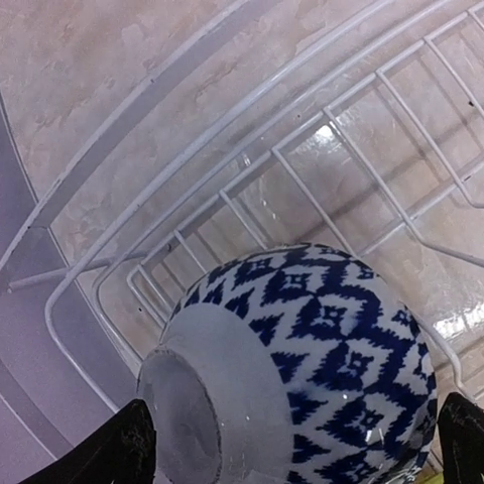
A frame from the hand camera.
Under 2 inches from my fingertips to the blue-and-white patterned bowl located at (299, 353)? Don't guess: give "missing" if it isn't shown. yes
